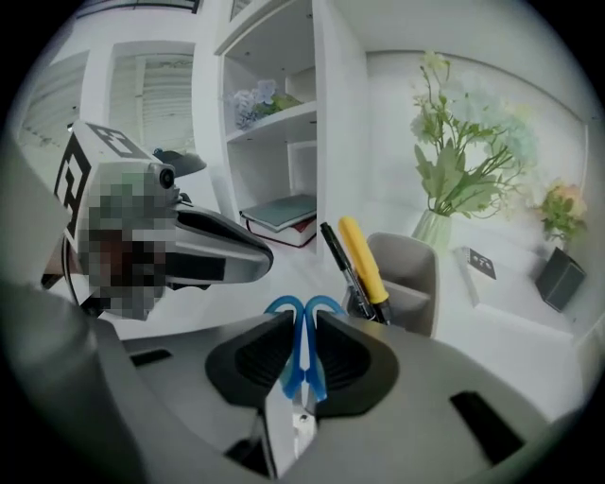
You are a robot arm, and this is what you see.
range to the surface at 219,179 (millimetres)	839
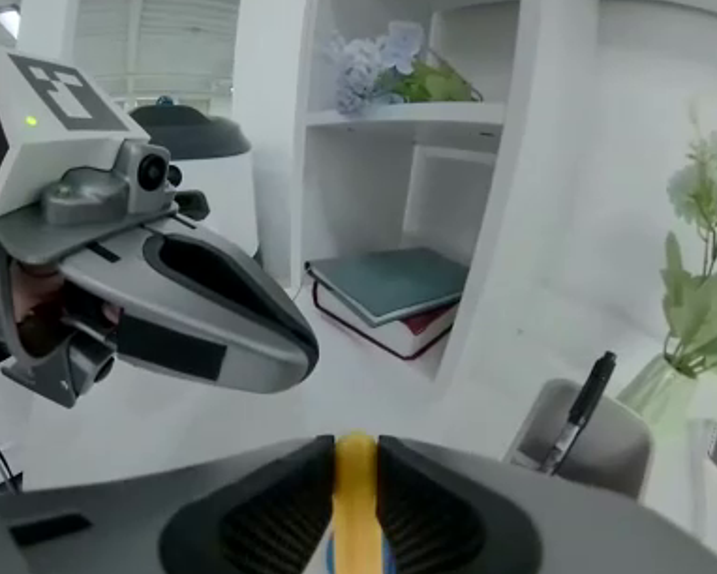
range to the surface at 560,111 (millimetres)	194
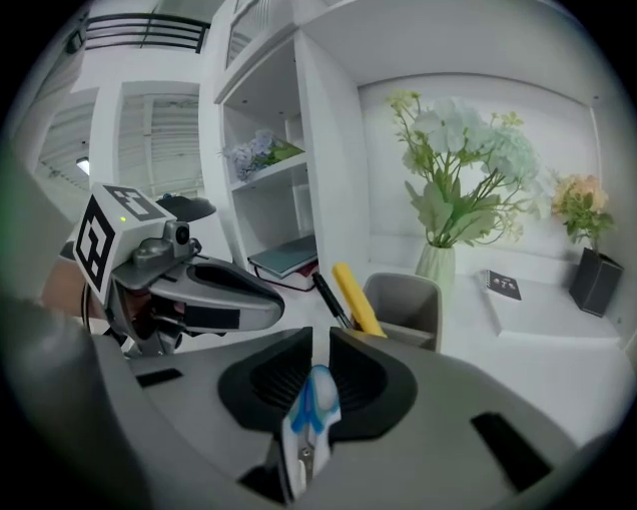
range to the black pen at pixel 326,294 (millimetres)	144
